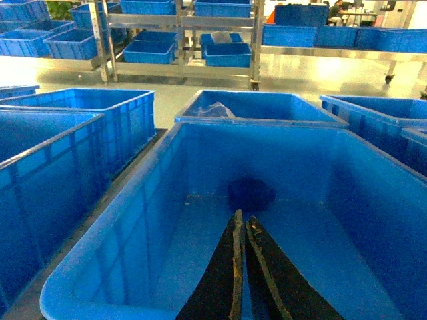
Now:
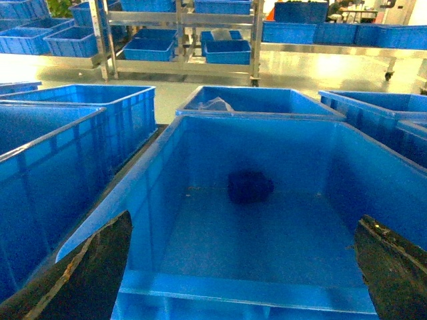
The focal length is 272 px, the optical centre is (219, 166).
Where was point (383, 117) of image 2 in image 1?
[386, 124]
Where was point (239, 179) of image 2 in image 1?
[239, 187]
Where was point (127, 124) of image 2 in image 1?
[125, 129]
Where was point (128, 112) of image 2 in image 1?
[126, 117]
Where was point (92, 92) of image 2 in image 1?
[91, 96]
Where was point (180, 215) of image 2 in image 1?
[179, 225]
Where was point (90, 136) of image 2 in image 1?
[87, 143]
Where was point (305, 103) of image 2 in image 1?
[306, 109]
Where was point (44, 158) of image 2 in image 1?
[38, 168]
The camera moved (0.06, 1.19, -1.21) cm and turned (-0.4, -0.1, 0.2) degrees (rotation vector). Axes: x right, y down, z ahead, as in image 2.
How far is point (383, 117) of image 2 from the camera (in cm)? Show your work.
Same point in image 1: (386, 124)
Lens distortion: small
Without the rotation = (386, 124) rotated by (0.4, 0.1, -0.2) degrees = (387, 121)
Disparity in x = 387 − 383 = 4 px, too small to triangulate
Estimated depth ≈ 56.5 cm
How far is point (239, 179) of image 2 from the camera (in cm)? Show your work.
Same point in image 1: (239, 187)
Lens distortion: small
Without the rotation = (239, 187) rotated by (0.4, 0.1, -0.2) degrees = (240, 185)
Disparity in y = 185 − 179 = 6 px, too small to triangulate
Estimated depth ≈ 52.8 cm
